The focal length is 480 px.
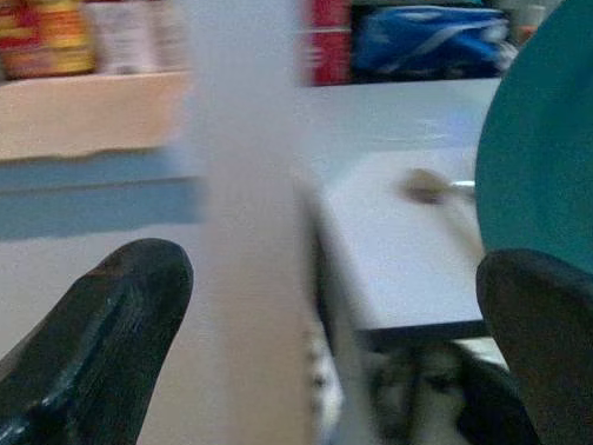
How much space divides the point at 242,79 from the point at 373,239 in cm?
17.6

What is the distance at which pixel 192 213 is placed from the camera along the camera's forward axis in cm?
39.6

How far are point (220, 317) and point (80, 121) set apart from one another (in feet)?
0.706

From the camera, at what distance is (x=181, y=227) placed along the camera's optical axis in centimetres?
40.2

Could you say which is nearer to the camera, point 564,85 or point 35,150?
point 564,85

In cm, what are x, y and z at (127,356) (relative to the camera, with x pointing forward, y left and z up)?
(7.2, 2.5, -2.0)

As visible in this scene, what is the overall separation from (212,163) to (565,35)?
0.254 metres

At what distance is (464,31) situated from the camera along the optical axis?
3.019 ft

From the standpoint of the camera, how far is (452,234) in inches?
16.82

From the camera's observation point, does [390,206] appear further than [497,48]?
No

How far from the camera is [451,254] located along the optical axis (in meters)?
0.398

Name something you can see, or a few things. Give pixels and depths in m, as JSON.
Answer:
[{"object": "spoon", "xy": [434, 186], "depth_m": 0.505}]

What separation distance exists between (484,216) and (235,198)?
0.219 meters

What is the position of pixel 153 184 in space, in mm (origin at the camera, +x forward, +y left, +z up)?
(380, 113, 30)

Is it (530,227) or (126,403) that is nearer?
(126,403)

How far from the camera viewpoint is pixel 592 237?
0.660 ft

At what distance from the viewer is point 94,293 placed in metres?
0.073

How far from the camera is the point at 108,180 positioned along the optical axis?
37.2 centimetres
